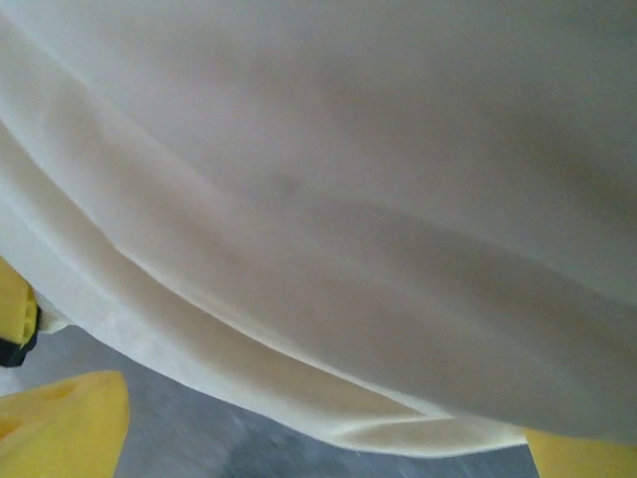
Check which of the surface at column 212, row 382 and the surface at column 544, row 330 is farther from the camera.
the surface at column 212, row 382
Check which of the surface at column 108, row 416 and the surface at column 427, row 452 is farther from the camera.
the surface at column 427, row 452
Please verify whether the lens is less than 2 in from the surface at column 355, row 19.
no
